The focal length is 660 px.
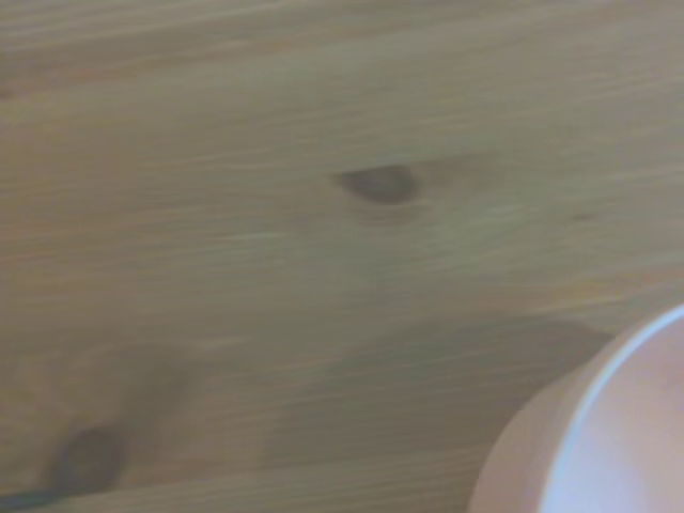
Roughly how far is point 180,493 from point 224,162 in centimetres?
11.1

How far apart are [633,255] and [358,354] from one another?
0.309ft

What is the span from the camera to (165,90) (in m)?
0.240

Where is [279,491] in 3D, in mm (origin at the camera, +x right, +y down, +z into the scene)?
(-19, 72, 206)

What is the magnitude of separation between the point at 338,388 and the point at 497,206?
8.0 cm

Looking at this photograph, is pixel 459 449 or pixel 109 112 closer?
pixel 459 449

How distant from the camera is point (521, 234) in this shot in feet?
0.715

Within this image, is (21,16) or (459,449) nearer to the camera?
(459,449)

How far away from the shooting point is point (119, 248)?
0.227 metres

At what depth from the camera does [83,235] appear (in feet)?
0.753

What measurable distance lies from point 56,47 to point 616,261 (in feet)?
0.702

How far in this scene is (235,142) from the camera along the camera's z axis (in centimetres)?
23.3

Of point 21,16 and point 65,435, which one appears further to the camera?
point 21,16

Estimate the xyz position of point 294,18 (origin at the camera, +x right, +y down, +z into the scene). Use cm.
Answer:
(-1.7, -8.9, 24.2)

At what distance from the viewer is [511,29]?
23.3 centimetres

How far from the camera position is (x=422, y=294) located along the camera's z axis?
0.217 meters

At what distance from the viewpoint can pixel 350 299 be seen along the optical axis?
0.716ft

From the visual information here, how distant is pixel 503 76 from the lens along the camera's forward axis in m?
0.229

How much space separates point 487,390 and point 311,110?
11.3cm

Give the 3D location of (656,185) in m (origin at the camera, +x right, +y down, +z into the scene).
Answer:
(0.104, -0.024, 0.217)

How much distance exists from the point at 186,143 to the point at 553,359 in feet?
0.474
